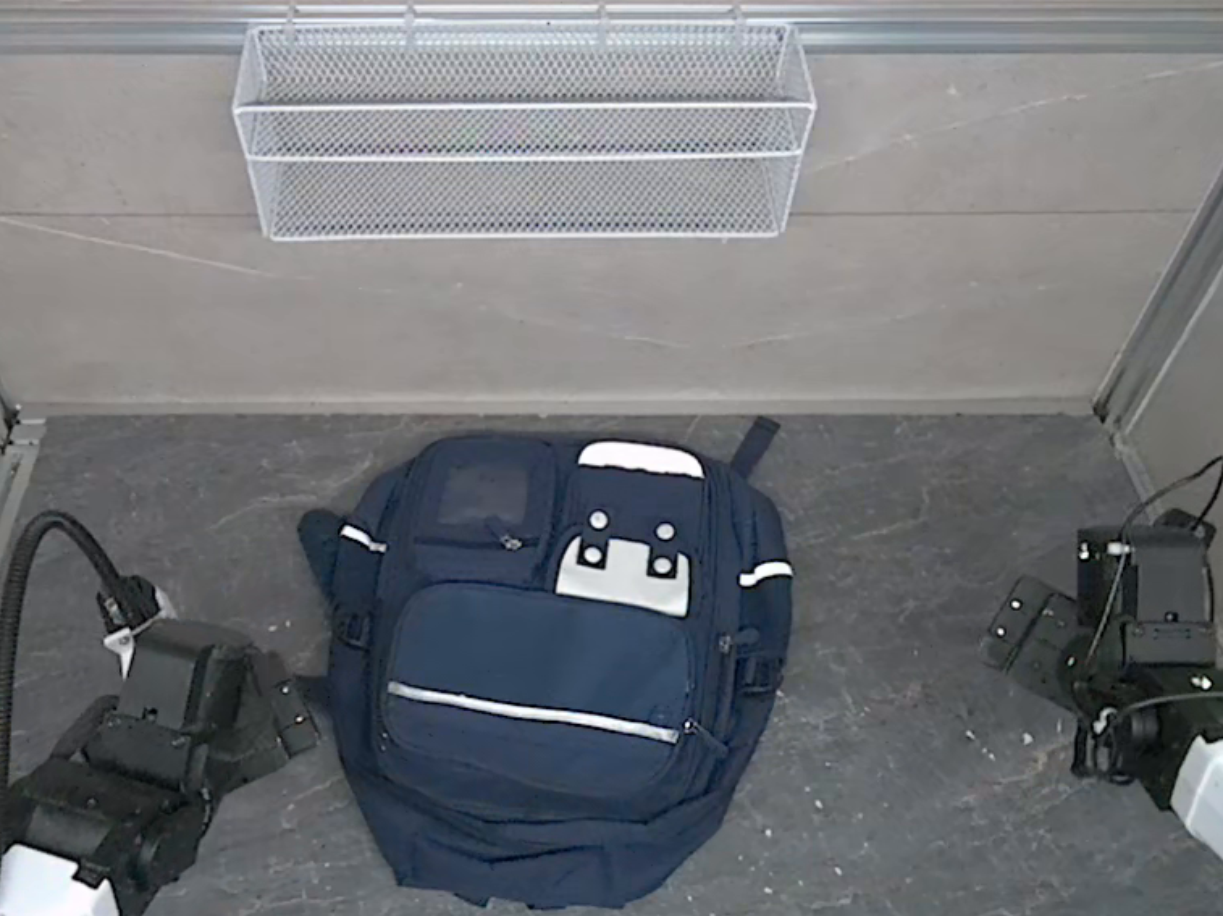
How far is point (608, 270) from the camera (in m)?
1.115
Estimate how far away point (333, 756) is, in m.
0.941
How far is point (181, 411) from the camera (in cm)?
124.1
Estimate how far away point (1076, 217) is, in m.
1.108
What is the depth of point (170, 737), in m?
0.608
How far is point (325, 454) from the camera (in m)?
1.206
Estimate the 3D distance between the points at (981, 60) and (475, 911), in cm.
80.3
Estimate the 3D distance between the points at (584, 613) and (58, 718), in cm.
45.8
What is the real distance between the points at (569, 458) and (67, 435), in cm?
52.5
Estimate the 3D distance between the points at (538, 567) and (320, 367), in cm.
41.5
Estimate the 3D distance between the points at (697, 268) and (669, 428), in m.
0.174
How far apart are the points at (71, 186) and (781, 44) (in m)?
0.623
